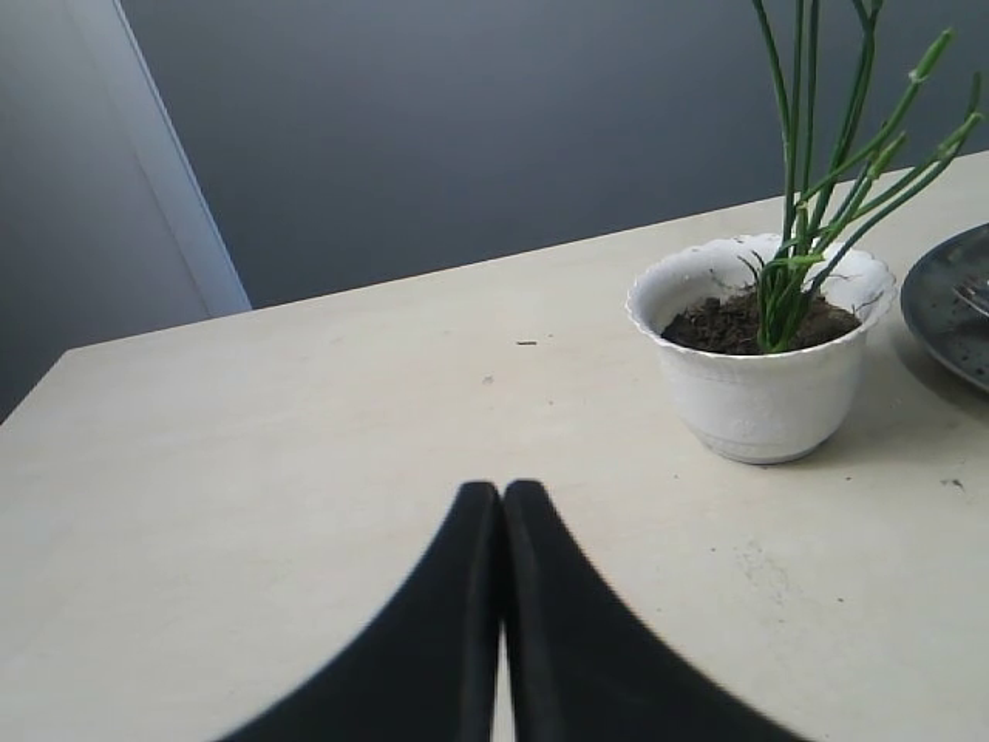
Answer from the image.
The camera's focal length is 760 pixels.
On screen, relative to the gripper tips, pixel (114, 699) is lower.
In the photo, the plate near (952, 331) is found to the right of the gripper.
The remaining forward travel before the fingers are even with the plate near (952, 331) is 32.7 cm.
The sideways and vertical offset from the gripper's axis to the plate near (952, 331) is 27.2 cm to the right and 8.5 cm down.
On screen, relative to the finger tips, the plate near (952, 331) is higher.
